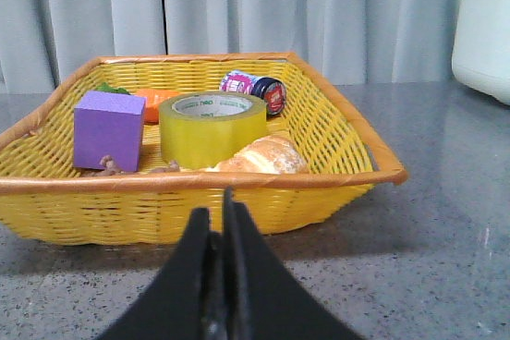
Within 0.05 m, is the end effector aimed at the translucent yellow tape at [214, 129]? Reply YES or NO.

NO

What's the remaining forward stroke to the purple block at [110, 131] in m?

0.287

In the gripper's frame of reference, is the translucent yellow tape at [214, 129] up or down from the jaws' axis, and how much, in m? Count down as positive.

0.086

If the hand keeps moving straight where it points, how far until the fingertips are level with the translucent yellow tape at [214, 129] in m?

0.284

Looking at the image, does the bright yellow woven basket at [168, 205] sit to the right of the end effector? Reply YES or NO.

NO

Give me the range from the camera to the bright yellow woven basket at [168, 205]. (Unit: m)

0.280

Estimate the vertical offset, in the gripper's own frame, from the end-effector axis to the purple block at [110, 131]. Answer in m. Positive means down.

0.089

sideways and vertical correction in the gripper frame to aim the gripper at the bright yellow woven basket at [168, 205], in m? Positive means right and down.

-0.030, 0.079

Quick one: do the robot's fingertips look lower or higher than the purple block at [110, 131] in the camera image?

lower

